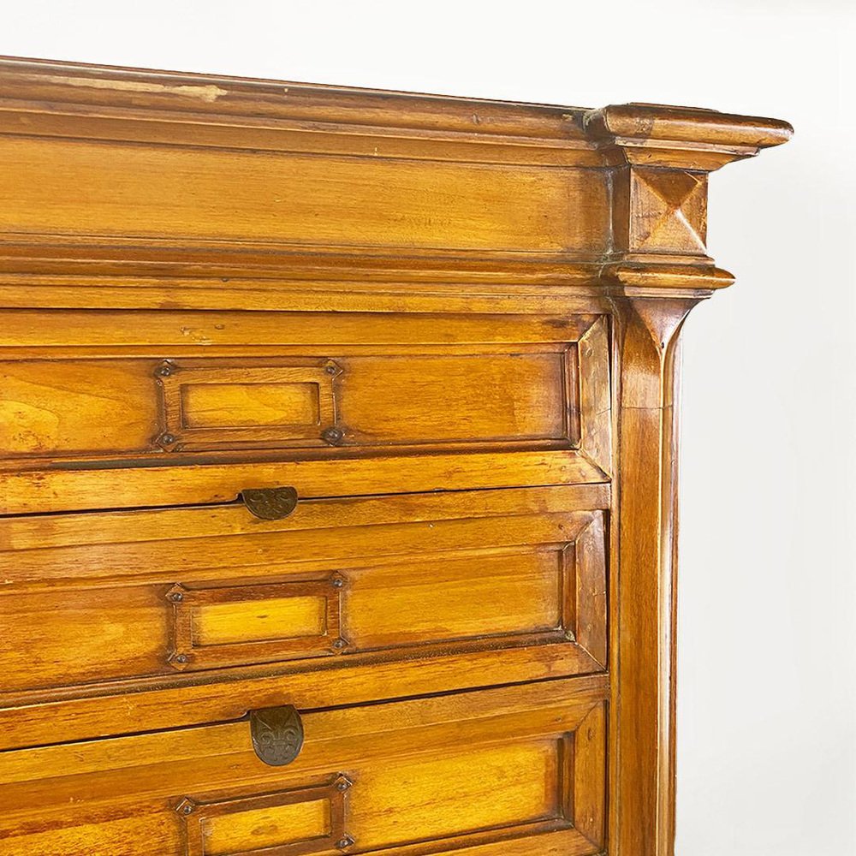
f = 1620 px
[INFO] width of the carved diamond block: 0.06 metres.
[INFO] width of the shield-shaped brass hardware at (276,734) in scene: 0.04 metres.
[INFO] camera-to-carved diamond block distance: 1.27 metres.
